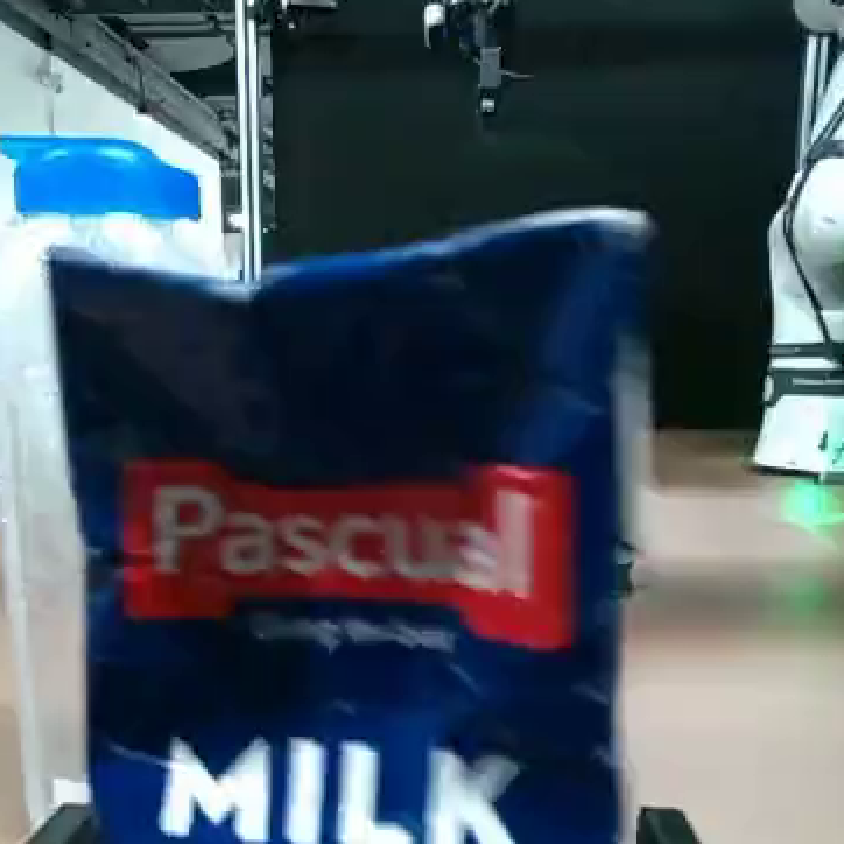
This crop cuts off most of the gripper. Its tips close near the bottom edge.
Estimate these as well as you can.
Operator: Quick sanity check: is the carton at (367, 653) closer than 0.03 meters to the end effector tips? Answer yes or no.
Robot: no
